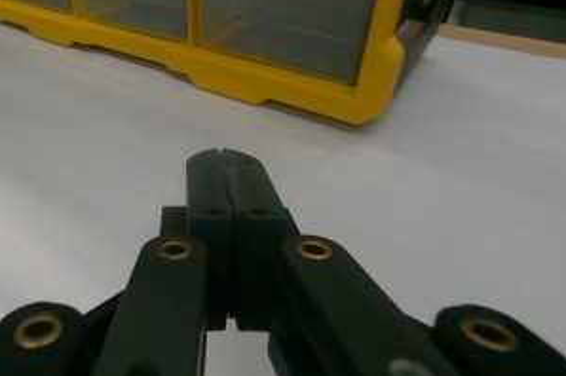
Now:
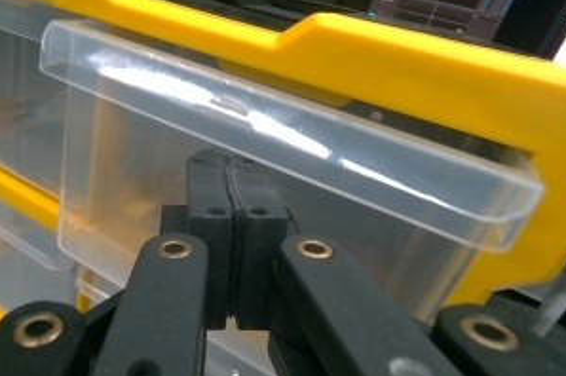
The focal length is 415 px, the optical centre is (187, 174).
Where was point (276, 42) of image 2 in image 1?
out of view
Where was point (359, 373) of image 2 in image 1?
on the gripper
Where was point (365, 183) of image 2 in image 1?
out of view
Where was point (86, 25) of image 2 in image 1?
out of view
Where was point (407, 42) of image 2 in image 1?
out of view
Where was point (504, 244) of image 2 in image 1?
out of view
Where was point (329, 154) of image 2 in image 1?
out of view
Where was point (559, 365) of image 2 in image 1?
on the gripper
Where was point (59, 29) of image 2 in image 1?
out of view
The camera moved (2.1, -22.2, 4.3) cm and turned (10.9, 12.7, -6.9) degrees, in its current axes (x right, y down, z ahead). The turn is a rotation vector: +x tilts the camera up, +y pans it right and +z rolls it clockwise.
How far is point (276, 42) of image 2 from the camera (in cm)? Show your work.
Same point in image 1: out of view, so can't triangulate
Depth by eye ≈ 10.4 cm
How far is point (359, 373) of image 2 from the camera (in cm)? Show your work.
Same point in image 1: it moves with the camera, so can't triangulate
Depth by eye ≈ 4.9 cm
